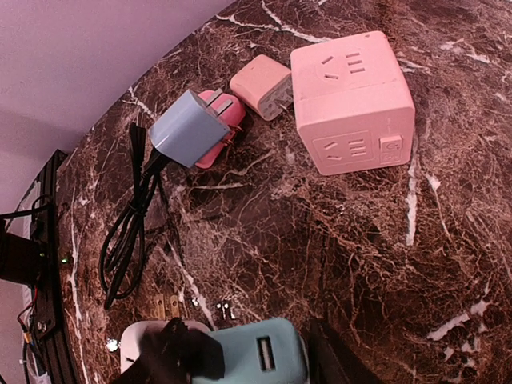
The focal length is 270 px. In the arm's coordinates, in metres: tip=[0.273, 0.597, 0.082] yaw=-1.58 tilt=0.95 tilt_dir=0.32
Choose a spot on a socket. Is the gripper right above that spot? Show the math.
Socket: at (354, 106)
Spot straight below the gripper: (249, 331)
Error right in the image ≈ 0.052 m
Error up in the image ≈ 0.091 m
Image right, in the arm's axes = (cos(yaw), sin(yaw)) = (cos(-1.58), sin(-1.58)) = (-0.009, -1.000)
Image up, in the arm's axes = (-sin(yaw), cos(yaw)) = (1.000, -0.009)
Move = error right * image right + error up * image up = 0.052 * (-0.009, -1.000) + 0.091 * (1.000, -0.009) = (0.091, -0.053) m
Target = tip + move = (0.273, 0.597) + (0.091, -0.053) = (0.364, 0.544) m
Length of the move = sqrt(0.091^2 + (-0.053)^2) = 0.105 m
Lined up (within 0.02 m)? 0.105 >= 0.02, so no
